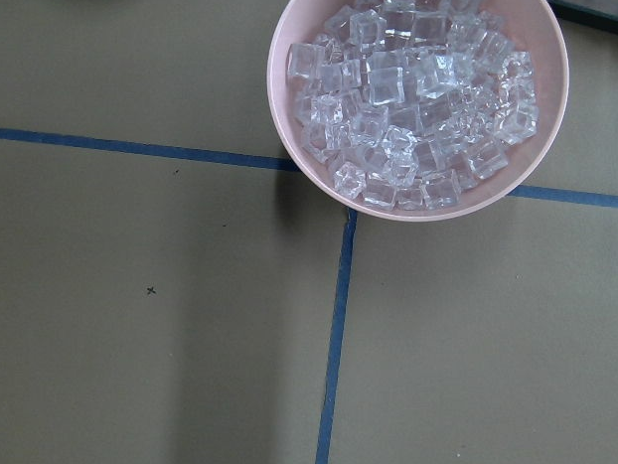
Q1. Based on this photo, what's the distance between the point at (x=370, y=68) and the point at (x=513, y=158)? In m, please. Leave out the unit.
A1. 0.126

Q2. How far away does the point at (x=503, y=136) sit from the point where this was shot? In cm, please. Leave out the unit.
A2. 34.2

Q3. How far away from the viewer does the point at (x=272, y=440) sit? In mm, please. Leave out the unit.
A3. 394

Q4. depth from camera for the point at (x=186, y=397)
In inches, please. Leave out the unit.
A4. 15.7

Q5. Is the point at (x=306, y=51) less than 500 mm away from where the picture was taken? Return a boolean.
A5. True

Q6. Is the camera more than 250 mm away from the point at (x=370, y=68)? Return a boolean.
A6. True

